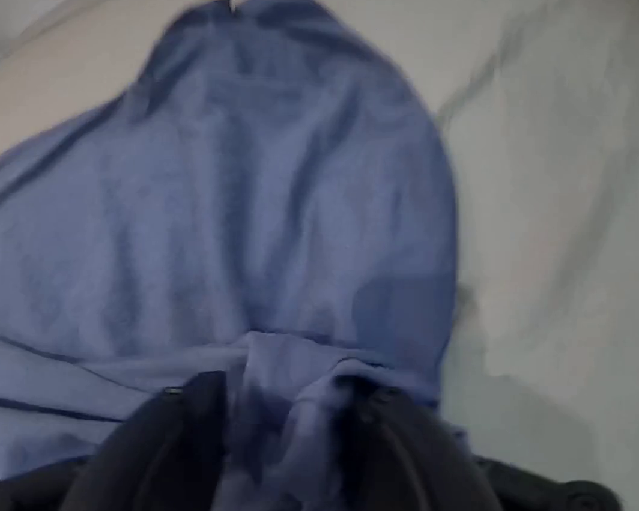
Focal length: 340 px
how far between point [286, 234] and point [439, 269]
Give it in inches. Round it. 3
Please report the distance between the lens and point [448, 267]. Give it in inches. Round it. 7
What's the camera's distance to point [468, 42]? Give it in inches. Round it. 9
Compute the depth difference, point [339, 106] minus point [525, 301]. Give it in inches. Round it. 3
From point [339, 106], how far is point [525, 301]? Give it in inches. Round it. 7
How far does point [286, 234] lie from the point of view of this shot? Give it in inches. Round it. 8
Which object has the greater depth, point [414, 25] or point [439, 269]? point [414, 25]
